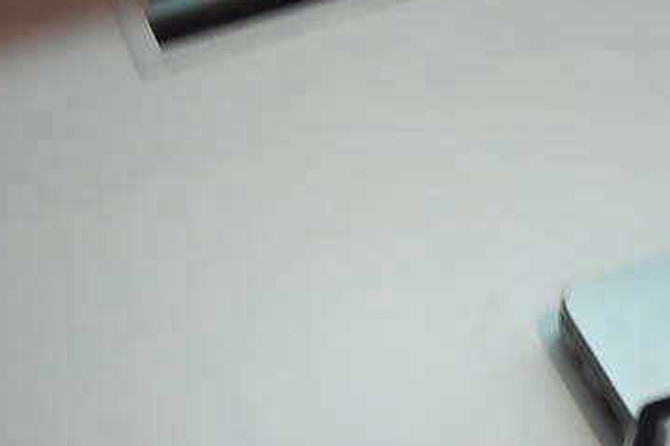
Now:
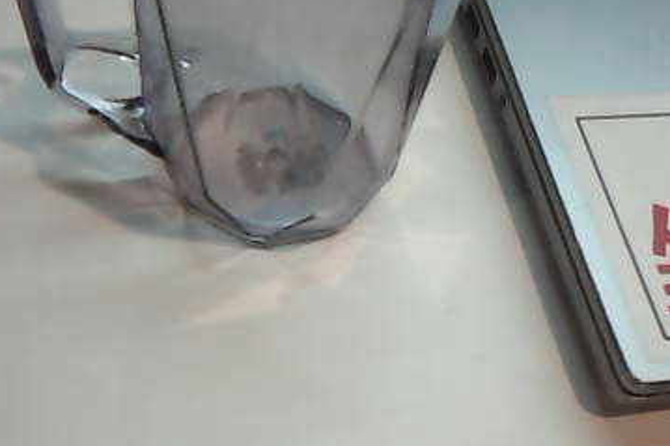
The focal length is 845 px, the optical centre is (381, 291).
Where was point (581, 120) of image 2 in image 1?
out of view
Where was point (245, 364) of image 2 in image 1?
out of view
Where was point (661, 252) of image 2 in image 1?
out of view
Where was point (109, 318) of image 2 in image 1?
out of view
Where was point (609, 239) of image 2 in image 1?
out of view
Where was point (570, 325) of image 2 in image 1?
out of view
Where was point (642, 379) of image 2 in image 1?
out of view
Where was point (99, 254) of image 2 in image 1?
out of view
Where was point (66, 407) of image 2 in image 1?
out of view
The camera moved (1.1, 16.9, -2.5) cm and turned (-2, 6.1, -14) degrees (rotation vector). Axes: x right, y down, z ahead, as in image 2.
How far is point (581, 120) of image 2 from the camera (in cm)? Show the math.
In image 1: out of view, so can't triangulate
Depth: about 25.5 cm
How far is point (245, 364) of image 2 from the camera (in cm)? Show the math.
In image 1: out of view, so can't triangulate
Depth: about 21.6 cm
